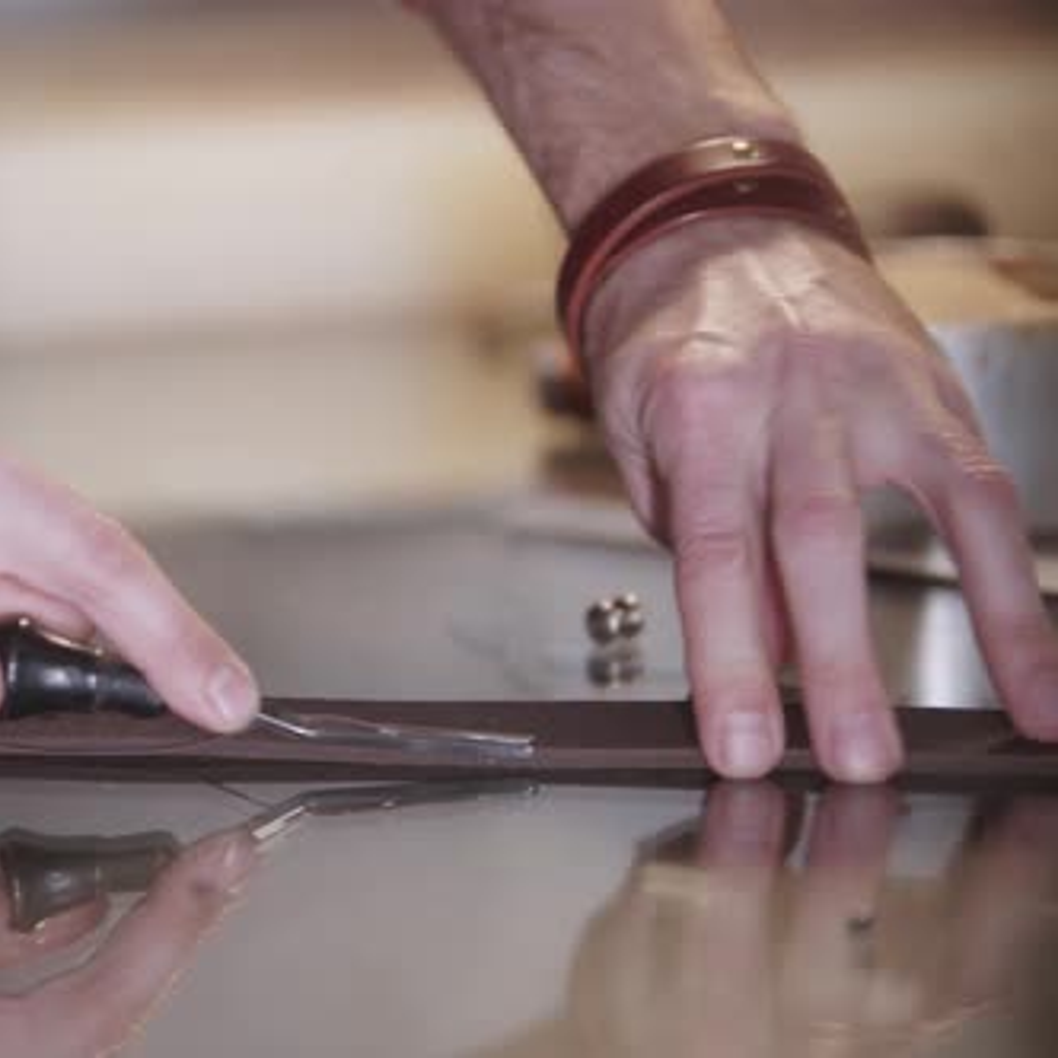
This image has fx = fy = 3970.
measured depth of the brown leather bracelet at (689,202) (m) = 0.959
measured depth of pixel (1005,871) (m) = 0.785
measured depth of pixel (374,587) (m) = 1.007
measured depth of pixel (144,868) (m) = 0.793
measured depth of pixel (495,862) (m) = 0.793
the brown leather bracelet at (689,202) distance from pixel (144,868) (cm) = 25.9
